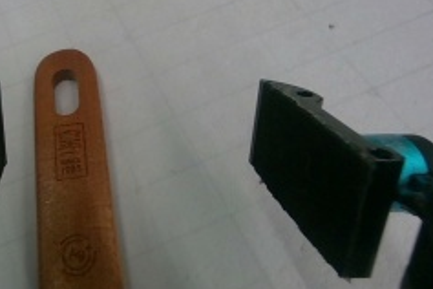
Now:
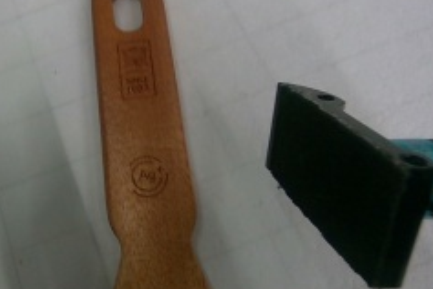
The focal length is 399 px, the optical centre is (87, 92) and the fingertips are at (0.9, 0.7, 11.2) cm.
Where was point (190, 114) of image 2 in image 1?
[121, 190]
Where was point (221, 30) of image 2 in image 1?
[152, 111]
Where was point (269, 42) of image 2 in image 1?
[195, 122]
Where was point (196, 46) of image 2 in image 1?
[128, 127]
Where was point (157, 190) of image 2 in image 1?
[85, 268]
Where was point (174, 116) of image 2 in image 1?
[103, 195]
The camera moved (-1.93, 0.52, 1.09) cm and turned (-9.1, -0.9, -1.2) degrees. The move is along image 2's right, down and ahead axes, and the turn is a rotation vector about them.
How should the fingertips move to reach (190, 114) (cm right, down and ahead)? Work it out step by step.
In image 1: (121, 190)
Lens distortion: small
Without the rotation = (121, 190) rotated by (9.1, 0.9, 1.2) degrees = (125, 126)
Shift in x = 125 - 190 = -65 px
Pixels from centre = 125 - 87 = 38 px
Depth = (focal length * move right - pixels from centre * move ahead) / shift = (399 * (-1.93) - 38 * 1.09) / (-65) = (-770.07 - 41.42) / (-65) = -811.49 / (-65) = 12.5 cm
Right of the camera = (x - centre x) * depth / focal length = (190 - 87) * 12.5 / 399 = 3.2 cm
Down from the camera = (y - centre y) * depth / focal length = (114 - 92) * 12.5 / 399 = 0.7 cm
From the fingertips = (right, down, depth) - fingertips = (3.2, 0.7, 12.5) - (0.9, 0.7, 11.2) = (2.3, 0.0, 1.3) cm
Between the fingers? maybe
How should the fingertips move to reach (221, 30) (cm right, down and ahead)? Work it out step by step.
In image 1: (152, 111)
Lens distortion: small
Without the rotation = (152, 111) rotated by (9.1, 0.9, 1.2) degrees = (159, 49)
Shift in x = 159 - 221 = -62 px
Pixels from centre = 159 - 87 = 72 px
Depth = (focal length * move right - pixels from centre * move ahead) / shift = (399 * (-1.93) - 72 * 1.09) / (-62) = (-770.07 - 78.48) / (-62) = -848.55 / (-62) = 13.7 cm
Right of the camera = (x - centre x) * depth / focal length = (221 - 87) * 13.7 / 399 = 4.6 cm
Down from the camera = (y - centre y) * depth / focal length = (30 - 92) * 13.7 / 399 = -2.1 cm
From the fingertips = (right, down, depth) - fingertips = (4.6, -2.1, 13.7) - (0.9, 0.7, 11.2) = (3.7, -2.8, 2.5) cm
Between the fingers? no
